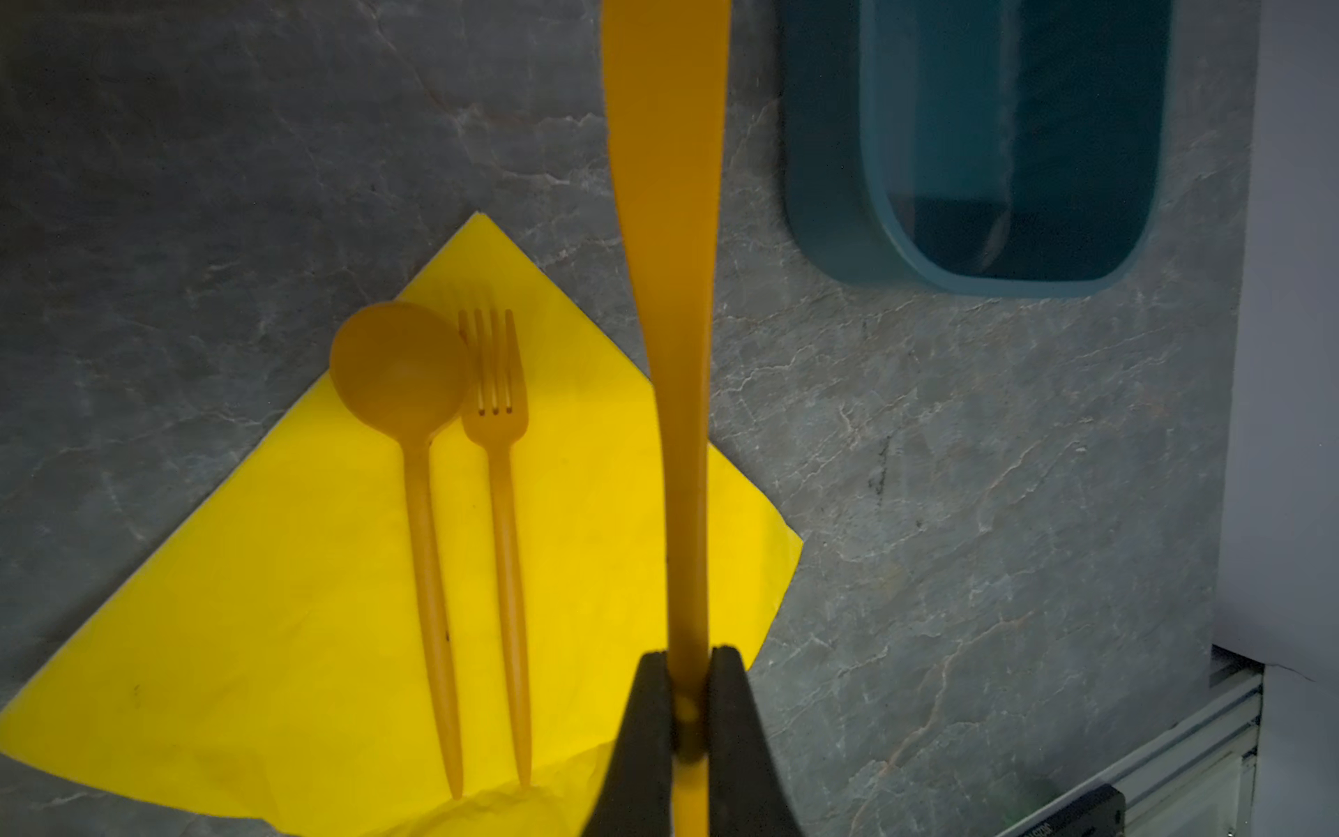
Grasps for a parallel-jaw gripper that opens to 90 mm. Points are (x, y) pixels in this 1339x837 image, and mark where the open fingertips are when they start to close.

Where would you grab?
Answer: [[310, 312], [504, 398]]

